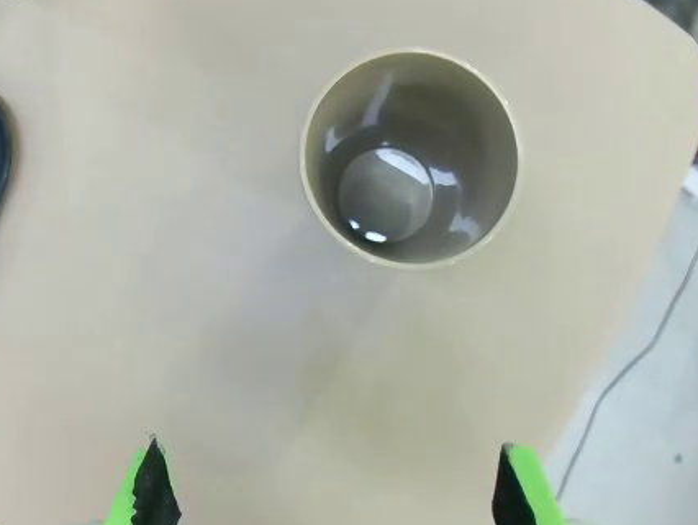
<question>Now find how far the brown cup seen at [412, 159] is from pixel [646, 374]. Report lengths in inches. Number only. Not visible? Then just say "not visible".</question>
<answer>46.9</answer>
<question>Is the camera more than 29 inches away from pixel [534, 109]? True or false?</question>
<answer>false</answer>
